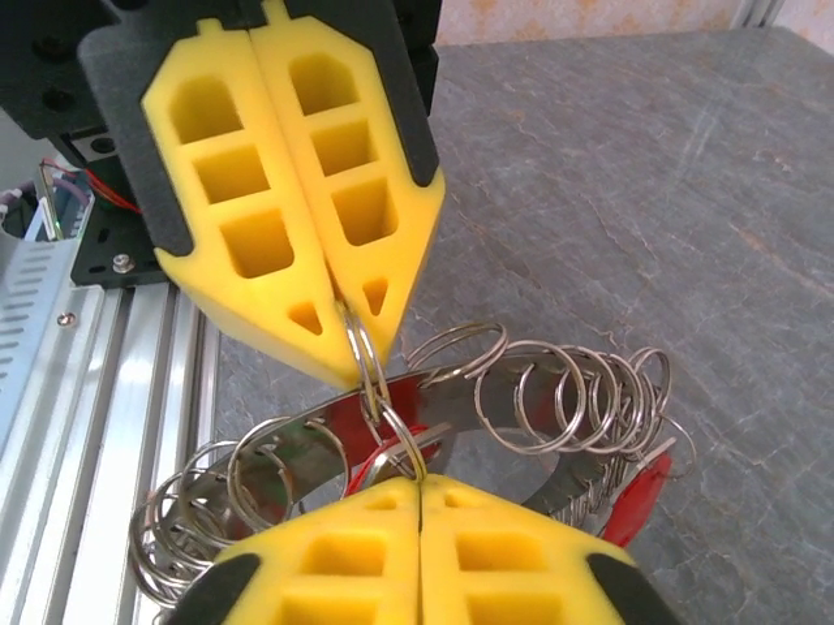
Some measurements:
required lateral move for the red plastic tag at pixel (635, 501) - right
TCP to the red plastic tag at pixel (635, 501) along tool axis - 2 cm
